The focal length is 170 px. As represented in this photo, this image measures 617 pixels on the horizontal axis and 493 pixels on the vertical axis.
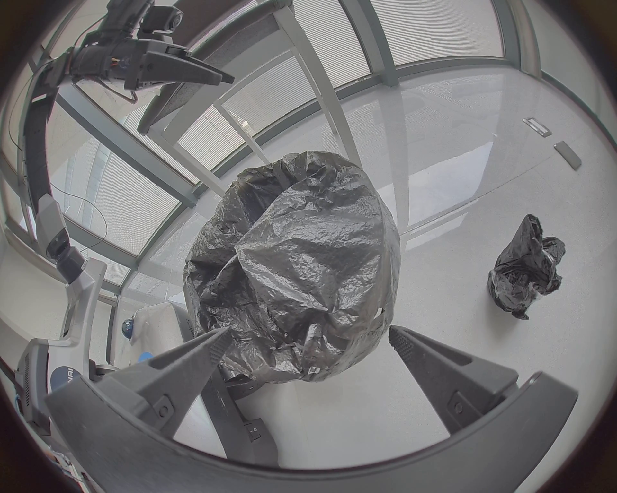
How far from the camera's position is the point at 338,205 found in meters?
0.116

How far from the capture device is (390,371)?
0.732 feet

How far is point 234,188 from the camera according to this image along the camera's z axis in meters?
0.202

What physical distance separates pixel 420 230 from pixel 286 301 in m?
0.334

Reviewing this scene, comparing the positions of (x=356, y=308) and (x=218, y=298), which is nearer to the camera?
(x=356, y=308)

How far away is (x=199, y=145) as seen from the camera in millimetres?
851

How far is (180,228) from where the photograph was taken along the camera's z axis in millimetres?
1004

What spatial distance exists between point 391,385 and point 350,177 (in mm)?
323

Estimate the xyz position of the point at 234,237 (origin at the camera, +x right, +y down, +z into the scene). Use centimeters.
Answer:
(-8.7, -1.2, 19.1)

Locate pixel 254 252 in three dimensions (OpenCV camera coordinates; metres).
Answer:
(-0.034, 0.004, 0.106)

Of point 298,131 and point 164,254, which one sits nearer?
point 298,131

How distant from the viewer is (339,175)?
0.131 meters

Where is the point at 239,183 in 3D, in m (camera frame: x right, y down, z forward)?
(-0.087, -0.084, 0.201)

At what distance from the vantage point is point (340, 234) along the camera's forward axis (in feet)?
0.325

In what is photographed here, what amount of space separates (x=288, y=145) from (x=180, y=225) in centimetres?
94.6

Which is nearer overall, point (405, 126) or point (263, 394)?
point (263, 394)

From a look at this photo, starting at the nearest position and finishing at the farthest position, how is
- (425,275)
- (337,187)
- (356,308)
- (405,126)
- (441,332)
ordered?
(356,308) < (337,187) < (441,332) < (425,275) < (405,126)

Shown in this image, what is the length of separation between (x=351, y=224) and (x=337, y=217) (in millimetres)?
11

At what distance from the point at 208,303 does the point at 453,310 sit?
0.363 m

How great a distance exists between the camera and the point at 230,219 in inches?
7.71

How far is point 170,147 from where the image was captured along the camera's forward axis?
262 mm

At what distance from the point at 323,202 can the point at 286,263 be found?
53mm

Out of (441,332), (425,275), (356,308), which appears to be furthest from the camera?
(425,275)
